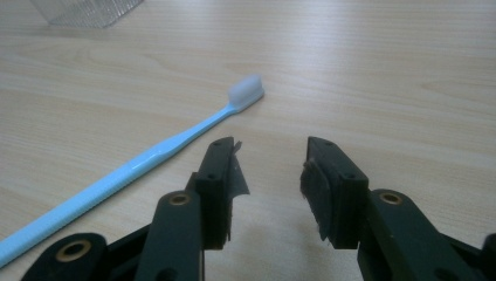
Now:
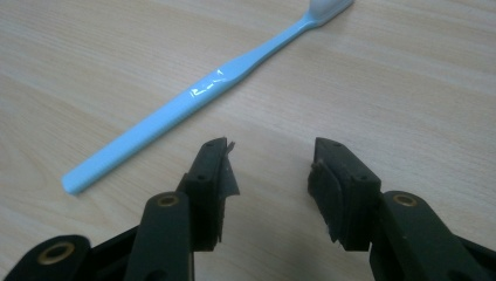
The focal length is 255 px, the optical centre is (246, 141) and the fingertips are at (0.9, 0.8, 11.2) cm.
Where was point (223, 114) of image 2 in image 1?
[159, 183]
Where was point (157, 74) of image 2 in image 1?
[102, 156]
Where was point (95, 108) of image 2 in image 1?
[31, 190]
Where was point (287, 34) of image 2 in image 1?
[213, 118]
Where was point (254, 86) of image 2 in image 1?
[186, 158]
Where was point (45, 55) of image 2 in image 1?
out of view
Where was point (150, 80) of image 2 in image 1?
[94, 161]
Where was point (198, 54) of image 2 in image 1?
[141, 138]
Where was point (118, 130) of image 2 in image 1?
[51, 207]
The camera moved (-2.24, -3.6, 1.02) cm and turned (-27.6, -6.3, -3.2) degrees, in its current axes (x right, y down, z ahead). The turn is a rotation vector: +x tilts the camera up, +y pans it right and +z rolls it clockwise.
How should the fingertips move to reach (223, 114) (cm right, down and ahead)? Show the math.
Match in image 1: (159, 183)
Lens distortion: small
Corrected for the turn = (159, 183) rotated by (27.6, 6.3, 3.2) degrees = (188, 53)
Shift in y = 53 − 114 = -61 px
Pixels from centre = 53 − 141 = -88 px
Depth = (focal length × move down − pixels from centre × move ahead) / shift = (255 × (-3.6) − (-88) × 1.02) / (-61) = (-918 − (-89.76)) / (-61) = -828.24 / (-61) = 13.6 cm
Right of the camera = (x − centre x) × depth / focal length = (223 − 246) × 13.6 / 255 = -1.2 cm
Down from the camera = (y − centre y) × depth / focal length = (114 − 141) × 13.6 / 255 = -1.4 cm
From the fingertips = (right, down, depth) − fingertips = (-1.2, -1.4, 13.6) − (0.9, 0.8, 11.2) = (-2.1, -2.2, 2.4) cm
If I closed now, would that point be between the fingertips? no
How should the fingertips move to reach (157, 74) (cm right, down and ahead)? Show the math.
Match in image 1: (102, 156)
Lens distortion: small
Corrected for the turn = (102, 156) rotated by (27.6, 6.3, 3.2) degrees = (128, 21)
Shift in y = 21 − 74 = -53 px
Pixels from centre = 21 − 141 = -120 px
Depth = (focal length × move down − pixels from centre × move ahead) / shift = (255 × (-3.6) − (-120) × 1.02) / (-53) = (-918 − (-122.4)) / (-53) = -795.6 / (-53) = 15.0 cm
Right of the camera = (x − centre x) × depth / focal length = (157 − 246) × 15.0 / 255 = -5.2 cm
Down from the camera = (y − centre y) × depth / focal length = (74 − 141) × 15.0 / 255 = -3.9 cm
From the fingertips = (right, down, depth) − fingertips = (-5.2, -3.9, 15.0) − (0.9, 0.8, 11.2) = (-6.1, -4.7, 3.8) cm
If I closed now, would that point be between the fingertips? no
